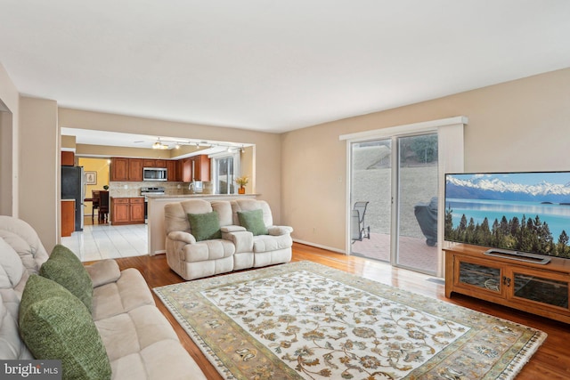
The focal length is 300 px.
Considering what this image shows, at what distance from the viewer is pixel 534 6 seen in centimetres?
206

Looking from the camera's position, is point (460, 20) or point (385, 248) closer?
point (460, 20)

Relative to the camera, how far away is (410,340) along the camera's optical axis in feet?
8.18

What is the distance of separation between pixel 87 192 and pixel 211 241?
405 inches

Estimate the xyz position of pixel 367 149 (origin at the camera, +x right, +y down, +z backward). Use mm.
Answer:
(1430, -696, -5277)

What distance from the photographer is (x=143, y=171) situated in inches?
403

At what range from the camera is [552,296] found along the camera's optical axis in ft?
9.21

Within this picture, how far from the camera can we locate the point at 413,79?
3453 millimetres

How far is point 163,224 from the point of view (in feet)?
18.5

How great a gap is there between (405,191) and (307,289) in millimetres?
2199

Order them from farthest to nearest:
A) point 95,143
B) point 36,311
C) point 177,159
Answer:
point 177,159
point 95,143
point 36,311

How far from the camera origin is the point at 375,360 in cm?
221

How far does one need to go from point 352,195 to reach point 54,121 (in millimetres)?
4779

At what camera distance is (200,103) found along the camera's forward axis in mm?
4496

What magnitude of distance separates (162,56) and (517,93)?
12.6 feet

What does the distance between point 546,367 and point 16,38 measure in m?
4.82

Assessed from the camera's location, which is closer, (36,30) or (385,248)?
(36,30)

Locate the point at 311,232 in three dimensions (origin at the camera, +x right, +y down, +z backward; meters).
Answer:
(0.55, 0.89, -6.32)

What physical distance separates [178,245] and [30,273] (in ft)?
7.87

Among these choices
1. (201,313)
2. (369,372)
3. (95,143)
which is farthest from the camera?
(95,143)

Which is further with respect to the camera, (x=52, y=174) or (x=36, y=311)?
(x=52, y=174)

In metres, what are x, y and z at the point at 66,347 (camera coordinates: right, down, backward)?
(-0.84, 0.60, -1.16)

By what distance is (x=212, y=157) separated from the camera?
905 centimetres
